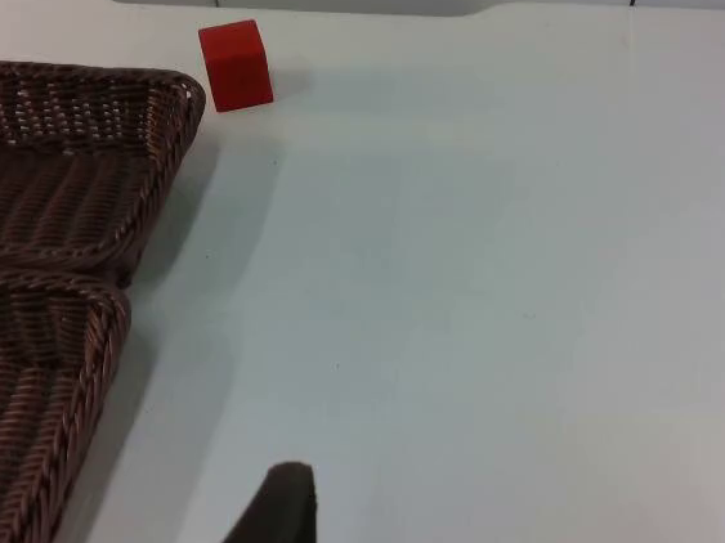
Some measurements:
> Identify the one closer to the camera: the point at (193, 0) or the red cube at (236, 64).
The red cube at (236, 64)
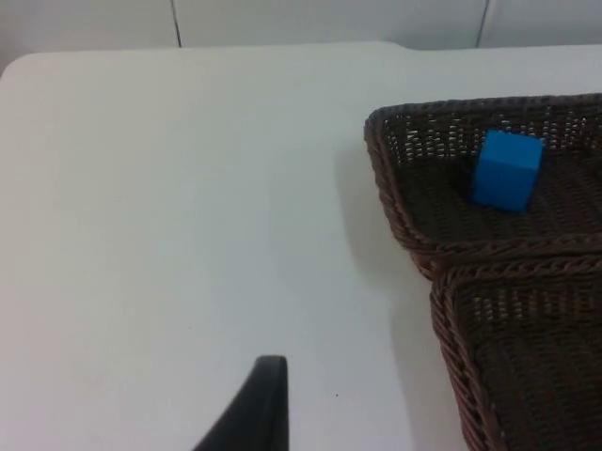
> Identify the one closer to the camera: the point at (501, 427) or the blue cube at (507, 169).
The point at (501, 427)
